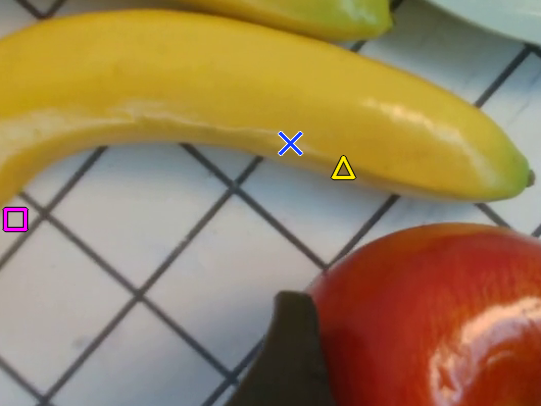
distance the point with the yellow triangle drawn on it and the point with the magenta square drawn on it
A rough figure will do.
I'd say 4 inches.
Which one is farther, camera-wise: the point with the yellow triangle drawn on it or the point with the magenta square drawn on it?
It would be the point with the magenta square drawn on it.
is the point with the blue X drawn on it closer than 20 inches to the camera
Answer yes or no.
Yes.
